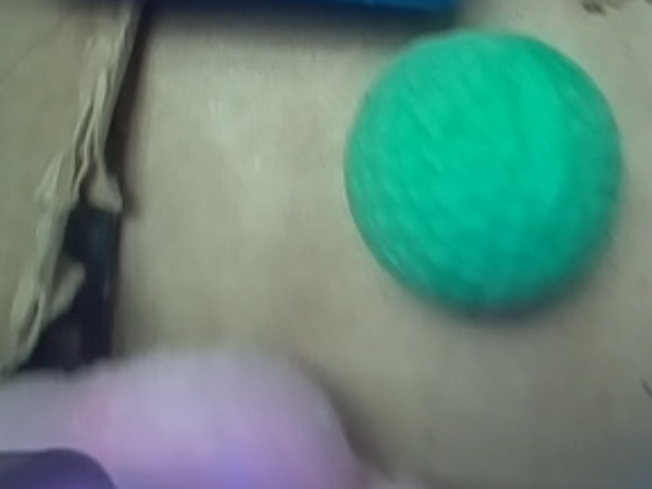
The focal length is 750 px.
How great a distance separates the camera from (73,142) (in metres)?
0.136

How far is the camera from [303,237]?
0.134 metres

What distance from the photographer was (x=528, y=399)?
0.419ft

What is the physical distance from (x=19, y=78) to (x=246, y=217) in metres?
0.050

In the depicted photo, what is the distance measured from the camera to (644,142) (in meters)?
0.128

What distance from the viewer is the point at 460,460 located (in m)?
0.128

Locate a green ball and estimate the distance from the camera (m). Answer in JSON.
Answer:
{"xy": [482, 167], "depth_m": 0.101}

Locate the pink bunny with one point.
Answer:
[230, 476]

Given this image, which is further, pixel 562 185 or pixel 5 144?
pixel 5 144

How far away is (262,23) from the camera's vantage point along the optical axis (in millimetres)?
138

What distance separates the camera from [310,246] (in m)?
0.134

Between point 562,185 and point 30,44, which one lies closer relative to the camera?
point 562,185

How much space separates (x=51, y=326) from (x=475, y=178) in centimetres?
8.0

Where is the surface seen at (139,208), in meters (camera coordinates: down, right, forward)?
(-0.007, -0.034, 0.138)

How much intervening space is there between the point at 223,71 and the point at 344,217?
3.5cm

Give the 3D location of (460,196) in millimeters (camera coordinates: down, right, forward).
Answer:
(-7, 18, 102)

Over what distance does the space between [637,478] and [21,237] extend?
0.383 ft

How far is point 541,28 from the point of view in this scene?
13.1 cm
